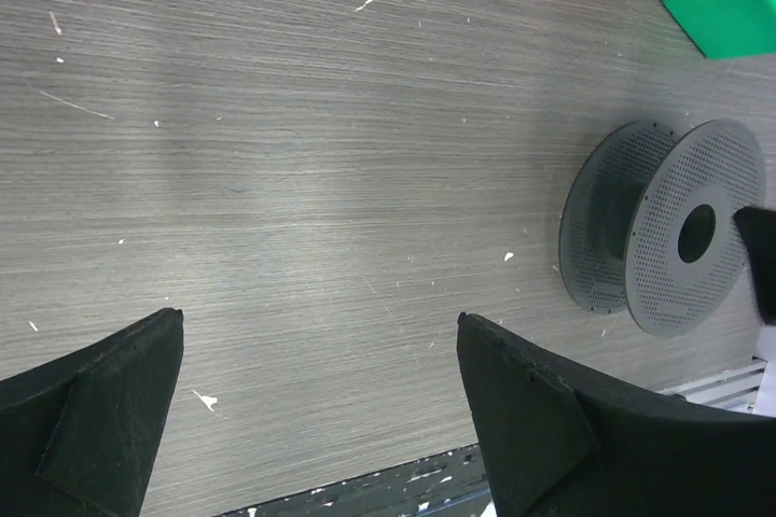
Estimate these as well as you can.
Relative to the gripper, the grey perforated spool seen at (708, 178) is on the right.
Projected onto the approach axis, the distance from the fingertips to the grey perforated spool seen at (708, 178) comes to 23 centimeters.
